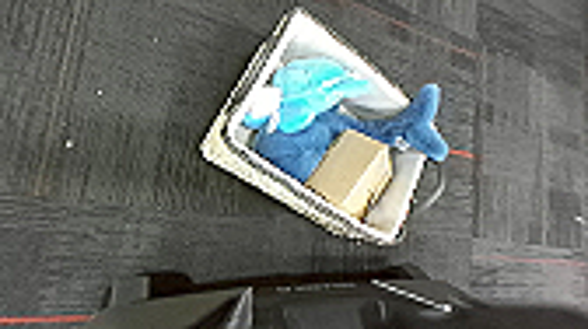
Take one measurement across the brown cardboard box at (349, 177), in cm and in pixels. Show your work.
Actual size ≈ 13.1 cm
Edge pixels: (333, 203), (373, 142)
Size in pixels = √((373 - 333)² + (203 - 142)²) = 73 px
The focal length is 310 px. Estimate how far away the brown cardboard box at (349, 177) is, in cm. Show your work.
Distance = focal length · actual size / size in pixels = 310 · 13.1 / 73 = 55.6 cm
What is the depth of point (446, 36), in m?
0.955
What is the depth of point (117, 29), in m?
0.587
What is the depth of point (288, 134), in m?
0.560
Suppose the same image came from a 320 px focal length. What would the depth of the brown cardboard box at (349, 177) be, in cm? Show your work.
Distance = focal length · actual size / size in pixels = 320 · 13.1 / 73 = 57.4 cm
